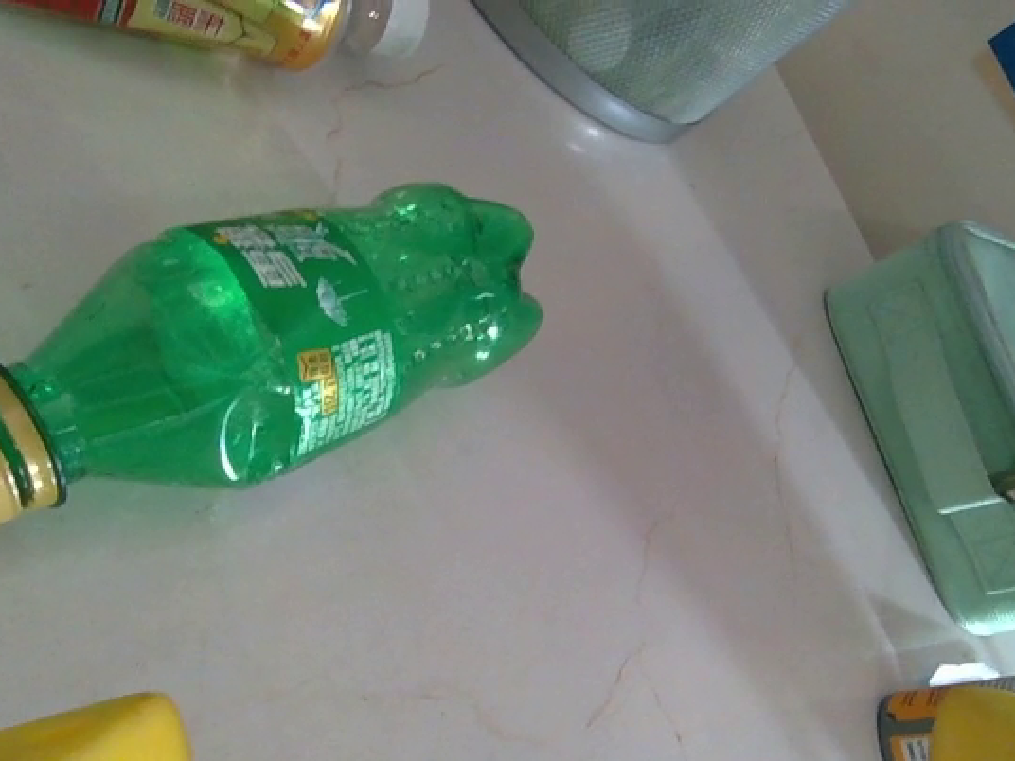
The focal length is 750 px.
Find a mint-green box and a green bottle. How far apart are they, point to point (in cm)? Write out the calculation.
Mint-green box: pixel (1000, 417), depth ≈ 41.3 cm
Green bottle: pixel (281, 360), depth ≈ 15.7 cm
Difference across the image ≈ 31.1 cm
Depth difference = 41.3 - 15.7 = 25.6 cm
Distance = √(difference across the image² + depth difference²) = √(31.1² + 25.6²) = 40.3 cm
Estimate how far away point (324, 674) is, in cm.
19.6
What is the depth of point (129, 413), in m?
0.147
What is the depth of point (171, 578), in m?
0.181
